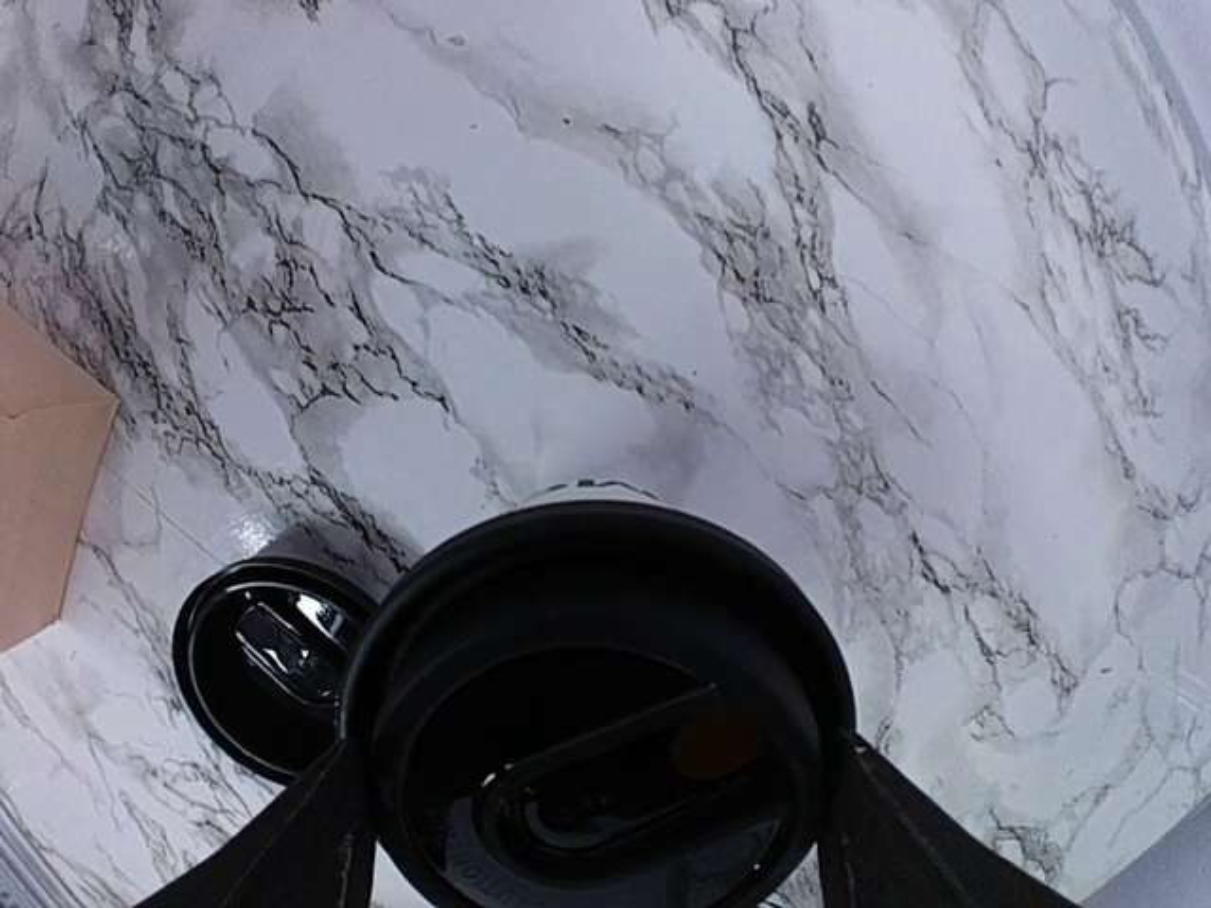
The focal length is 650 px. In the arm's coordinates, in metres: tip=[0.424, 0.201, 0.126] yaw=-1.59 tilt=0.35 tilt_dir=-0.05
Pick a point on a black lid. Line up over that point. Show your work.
Black lid: at (267, 632)
Going straight down, the gripper lands at: (597, 779)
Error right in the image: about -0.111 m
Error up in the image: about -0.021 m, after correcting for the viewing angle (in raw pixels, the point is above the landing spot)
Image right, in the arm's axes = (cos(yaw), sin(yaw)) = (cos(-1.59), sin(-1.59)) = (-0.019, -1.000)
Image up, in the arm's axes = (-sin(yaw), cos(yaw)) = (1.000, -0.019)
Move = error right * image right + error up * image up = -0.111 * (-0.019, -1.000) + (-0.021) * (1.000, -0.019) = (-0.019, 0.111) m
Goal = tip + move = (0.424, 0.201) + (-0.019, 0.111) = (0.405, 0.312) m
Length of the move = sqrt((-0.019)^2 + 0.111^2) = 0.113 m
Lined up before moving (within 0.02 m)? 0.113 >= 0.02, so no
